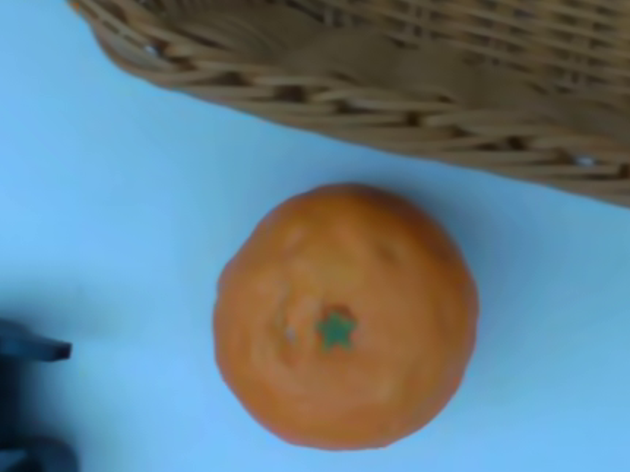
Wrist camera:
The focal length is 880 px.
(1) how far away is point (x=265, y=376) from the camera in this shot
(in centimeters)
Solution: 22.9
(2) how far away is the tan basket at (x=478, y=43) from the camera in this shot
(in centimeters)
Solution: 26.4
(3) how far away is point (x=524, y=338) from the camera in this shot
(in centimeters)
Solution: 28.4
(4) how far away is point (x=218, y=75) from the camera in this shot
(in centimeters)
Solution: 20.3
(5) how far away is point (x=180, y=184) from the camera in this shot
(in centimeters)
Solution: 28.3
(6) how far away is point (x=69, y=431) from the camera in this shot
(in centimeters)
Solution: 28.2
